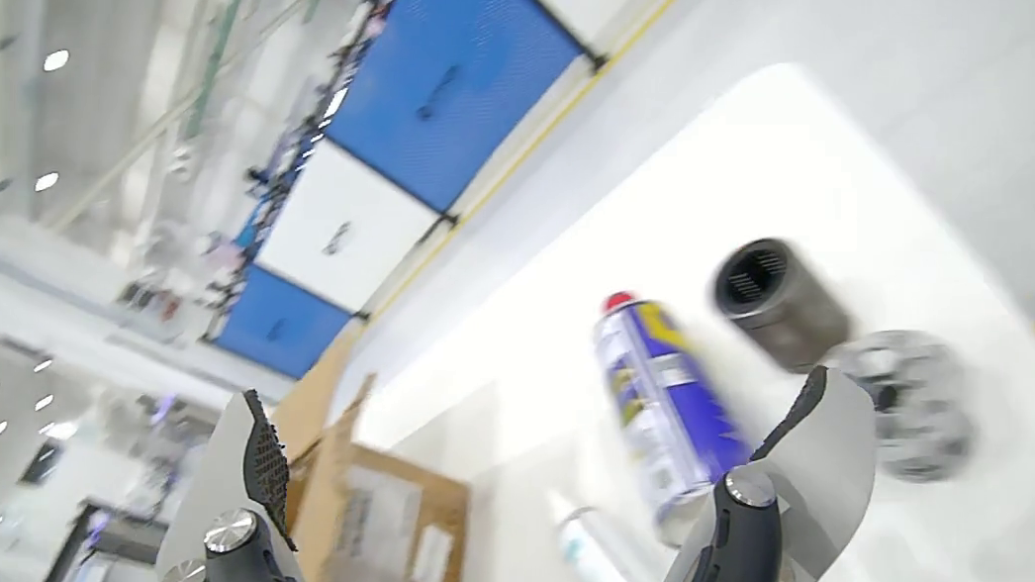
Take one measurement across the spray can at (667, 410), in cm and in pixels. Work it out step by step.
True span ≈ 6.0 cm
Endpoints: (621, 428), (715, 392)
Span in the image = sqrt((715 - 621)^2 + (428 - 392)^2) = 101 px
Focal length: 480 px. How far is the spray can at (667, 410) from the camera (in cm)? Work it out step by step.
Depth = focal length * true span / span in the image = 480 * 6.0 / 101 = 28.5 cm
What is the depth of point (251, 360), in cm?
471.2
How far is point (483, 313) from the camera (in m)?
0.681
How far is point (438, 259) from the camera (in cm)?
359.7
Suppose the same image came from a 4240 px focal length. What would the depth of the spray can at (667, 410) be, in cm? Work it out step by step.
Depth = focal length * true span / span in the image = 4240 * 6.0 / 101 = 251.9 cm
